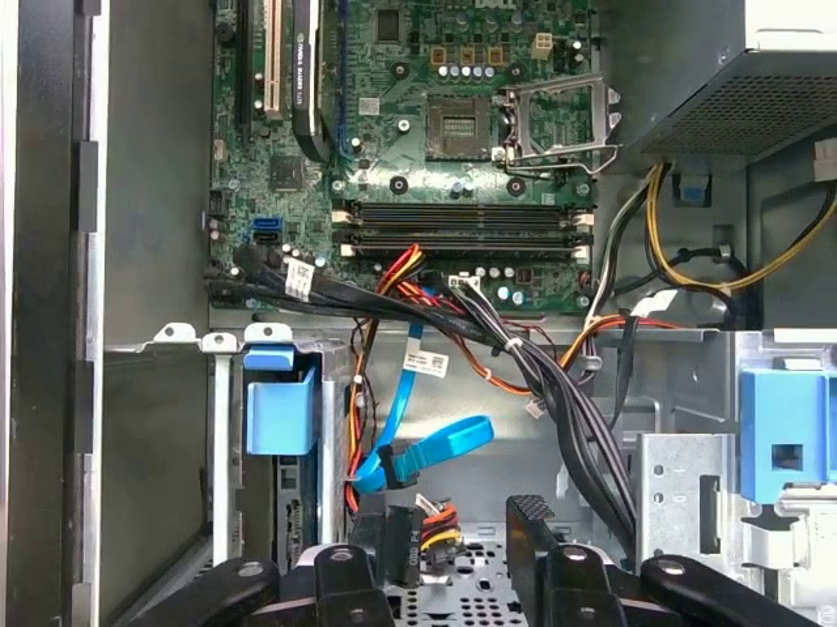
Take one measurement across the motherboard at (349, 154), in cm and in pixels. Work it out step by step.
Real span: about 23.8 cm
Edges: (211, 153), (592, 157)
Apparent span = sqrt((592 - 211)^2 + (157 - 153)^2) = 381 px
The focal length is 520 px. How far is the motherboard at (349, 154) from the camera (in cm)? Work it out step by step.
Depth = focal length * real span / apparent span = 520 * 23.8 / 381 = 32.5 cm
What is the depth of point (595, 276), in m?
0.34
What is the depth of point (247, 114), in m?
0.32
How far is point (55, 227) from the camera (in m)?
0.17
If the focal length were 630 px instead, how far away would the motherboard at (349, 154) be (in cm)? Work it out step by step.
Depth = focal length * real span / apparent span = 630 * 23.8 / 381 = 39.4 cm
